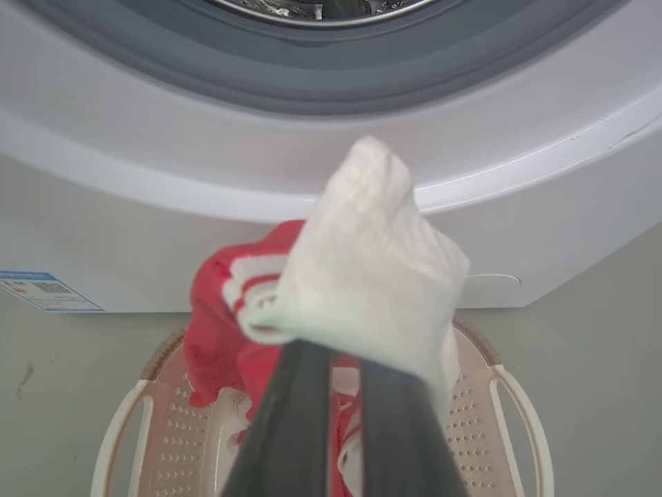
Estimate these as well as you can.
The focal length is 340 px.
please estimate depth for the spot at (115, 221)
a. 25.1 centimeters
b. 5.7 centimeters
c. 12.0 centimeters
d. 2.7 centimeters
a
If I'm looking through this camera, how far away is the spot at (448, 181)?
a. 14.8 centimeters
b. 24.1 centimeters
b
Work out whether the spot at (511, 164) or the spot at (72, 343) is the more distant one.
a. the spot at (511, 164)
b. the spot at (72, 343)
b
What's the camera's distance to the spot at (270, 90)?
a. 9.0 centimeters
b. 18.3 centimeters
b
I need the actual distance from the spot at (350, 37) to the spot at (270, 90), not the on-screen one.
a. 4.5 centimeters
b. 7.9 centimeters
b
